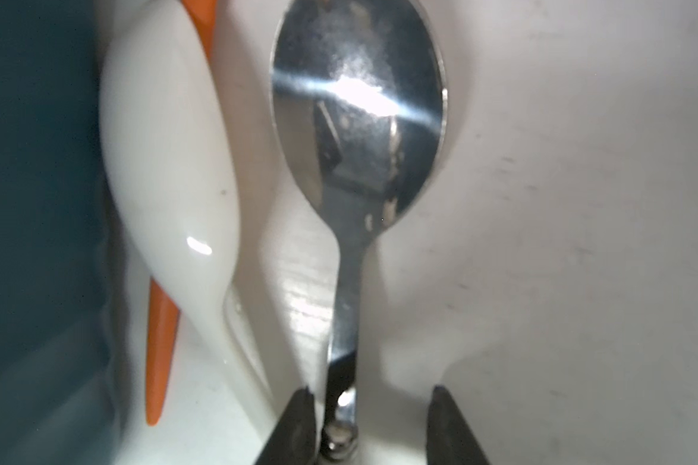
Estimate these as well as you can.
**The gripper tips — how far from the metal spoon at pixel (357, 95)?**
Roughly 6.9 cm.

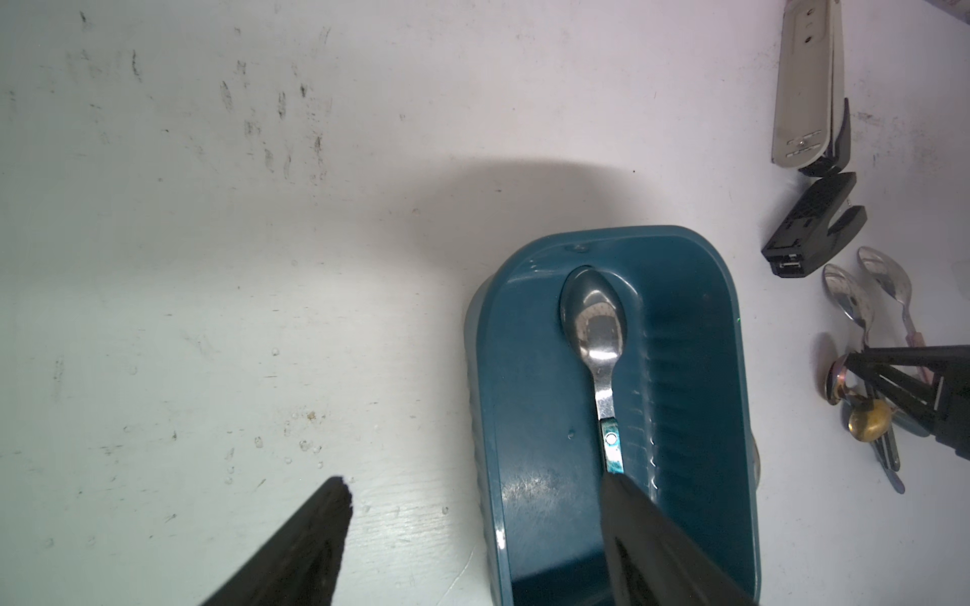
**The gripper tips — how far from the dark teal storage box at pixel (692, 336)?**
Roughly 19.2 cm.

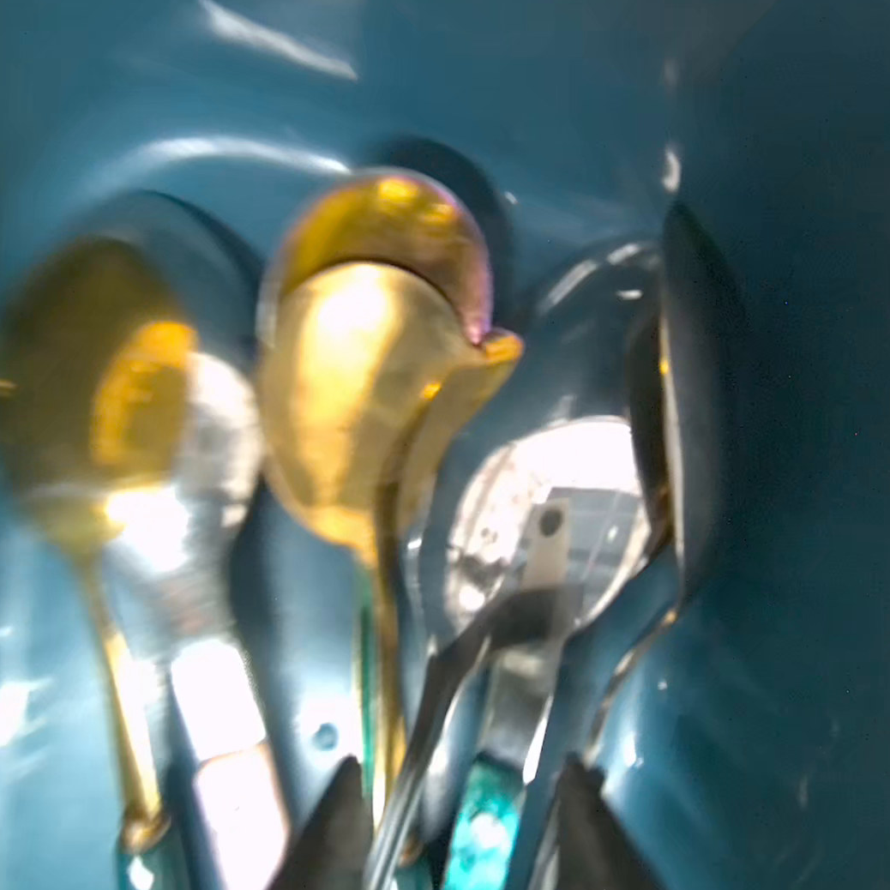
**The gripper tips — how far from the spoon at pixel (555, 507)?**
Roughly 4.7 cm.

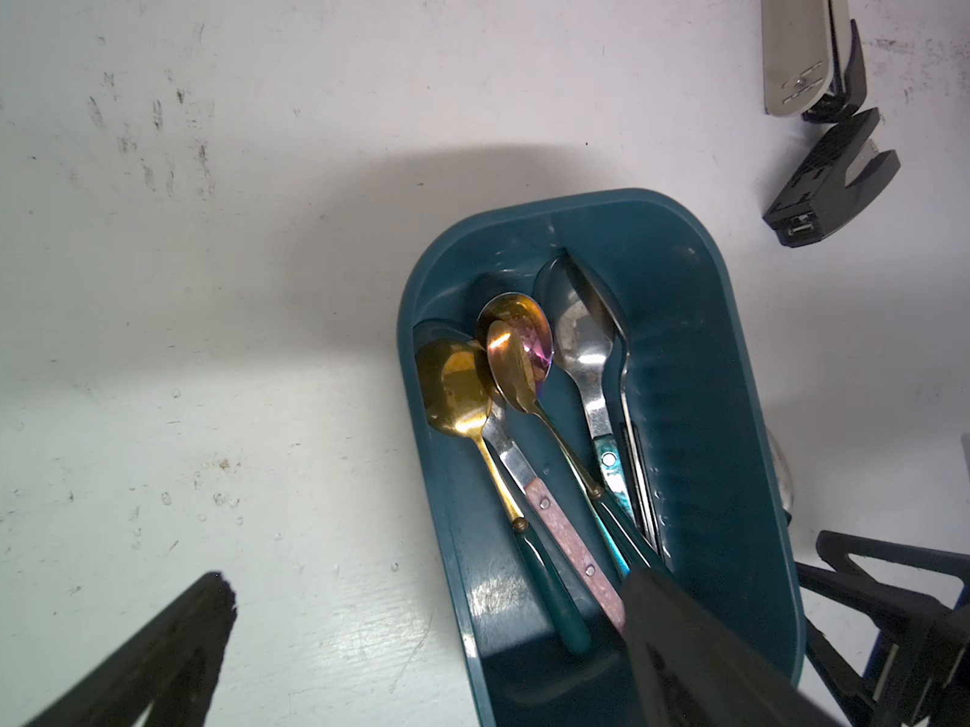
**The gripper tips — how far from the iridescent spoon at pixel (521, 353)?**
Roughly 13.3 cm.

